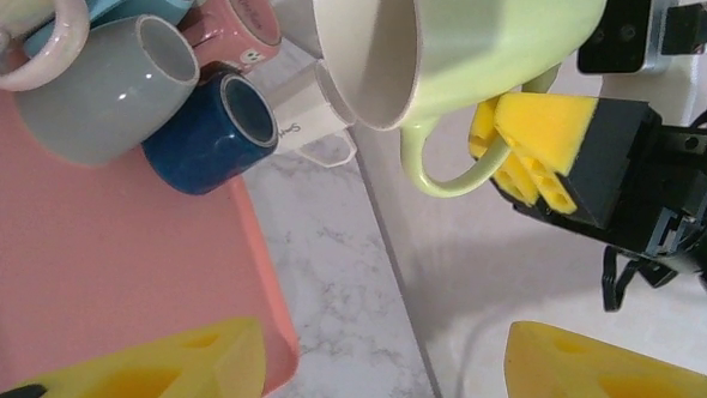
To line up the gripper with the grey mug at (x=108, y=91), which way, right or left, should the gripper be moved in the camera's view? Answer: Left
If you had to point to where the dark blue mug at (x=210, y=133) is, would you point right or left of centre? Answer: Left
